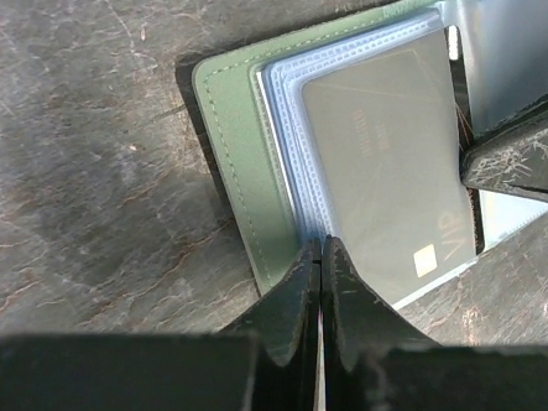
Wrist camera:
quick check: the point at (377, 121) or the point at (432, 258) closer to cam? the point at (377, 121)
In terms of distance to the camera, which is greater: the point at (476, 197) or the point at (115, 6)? the point at (476, 197)
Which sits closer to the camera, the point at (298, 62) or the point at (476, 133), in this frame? the point at (298, 62)
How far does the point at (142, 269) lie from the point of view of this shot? 13.4 centimetres
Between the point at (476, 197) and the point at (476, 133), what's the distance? 2.3 centimetres
